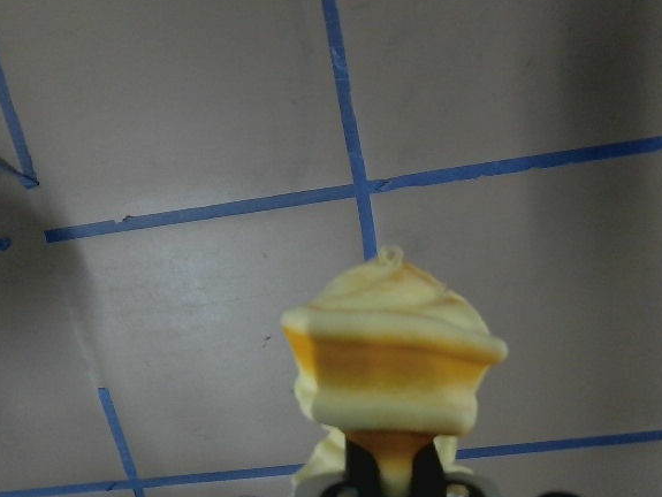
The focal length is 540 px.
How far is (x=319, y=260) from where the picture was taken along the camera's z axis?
411 millimetres

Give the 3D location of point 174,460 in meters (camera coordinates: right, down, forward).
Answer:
(-0.140, 0.190, 0.480)

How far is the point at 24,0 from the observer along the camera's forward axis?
14.72 inches

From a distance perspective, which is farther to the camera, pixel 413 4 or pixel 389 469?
pixel 413 4

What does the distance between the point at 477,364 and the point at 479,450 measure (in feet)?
1.16

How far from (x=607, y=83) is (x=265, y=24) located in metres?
0.23

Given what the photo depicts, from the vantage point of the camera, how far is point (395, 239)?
40.1 cm

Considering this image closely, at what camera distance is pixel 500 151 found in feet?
1.23

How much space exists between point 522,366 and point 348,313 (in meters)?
0.33

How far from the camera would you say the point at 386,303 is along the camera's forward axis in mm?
138

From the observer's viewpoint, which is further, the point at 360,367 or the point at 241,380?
the point at 241,380

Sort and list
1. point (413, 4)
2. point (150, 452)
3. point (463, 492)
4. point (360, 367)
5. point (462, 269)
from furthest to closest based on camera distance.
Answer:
1. point (150, 452)
2. point (462, 269)
3. point (413, 4)
4. point (360, 367)
5. point (463, 492)

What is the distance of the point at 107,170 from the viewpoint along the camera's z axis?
1.327ft

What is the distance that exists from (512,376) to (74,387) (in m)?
0.37

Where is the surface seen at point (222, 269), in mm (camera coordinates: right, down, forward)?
(-84, 17, 420)

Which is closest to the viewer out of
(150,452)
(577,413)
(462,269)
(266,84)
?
(266,84)

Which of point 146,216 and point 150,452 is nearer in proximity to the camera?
point 146,216

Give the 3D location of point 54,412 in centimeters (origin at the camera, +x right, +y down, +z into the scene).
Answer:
(-24.3, 14.5, 47.5)

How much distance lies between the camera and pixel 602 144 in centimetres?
36.7

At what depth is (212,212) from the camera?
0.41 meters

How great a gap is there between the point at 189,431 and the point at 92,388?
9.1cm

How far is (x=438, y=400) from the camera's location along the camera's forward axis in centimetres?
13.6

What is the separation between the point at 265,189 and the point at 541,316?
0.763 feet
